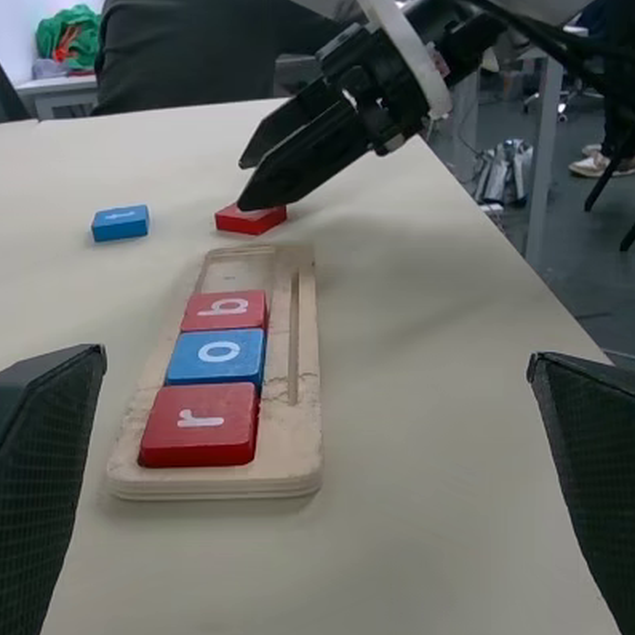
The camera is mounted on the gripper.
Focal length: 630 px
Query: What's the red block at (x=200, y=424)'s width?
Result: ~3.1 centimeters
Query: Which one is more distant from the lens: the blue block at (x=207, y=355) or the red block at (x=200, y=424)?
Result: the blue block
